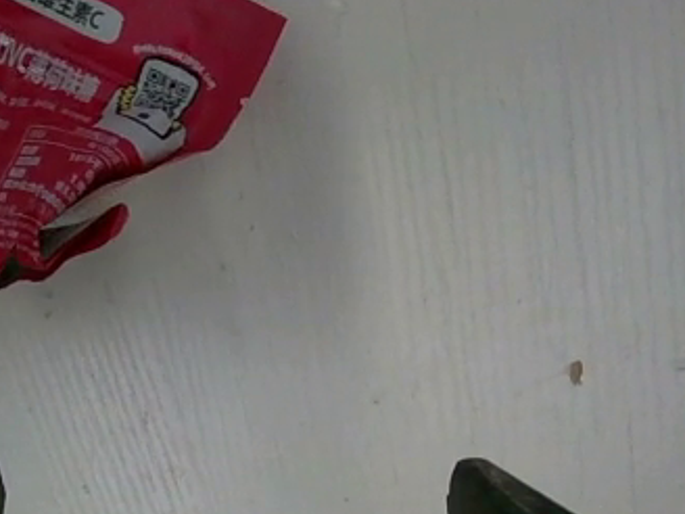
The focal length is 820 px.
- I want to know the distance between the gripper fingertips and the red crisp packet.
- 10.6 centimeters away.
